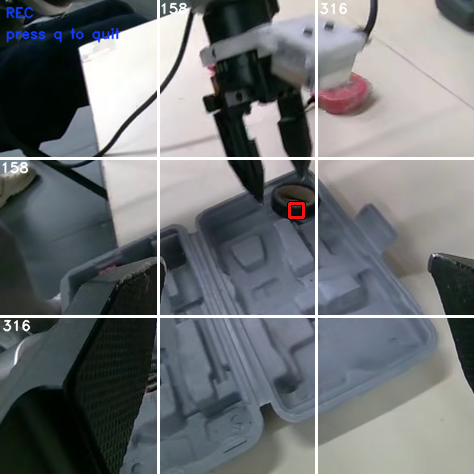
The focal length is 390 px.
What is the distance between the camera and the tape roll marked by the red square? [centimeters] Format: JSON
{"result_cm": 34.1}
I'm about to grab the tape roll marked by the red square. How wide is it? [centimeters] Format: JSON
{"result_cm": 4.5}
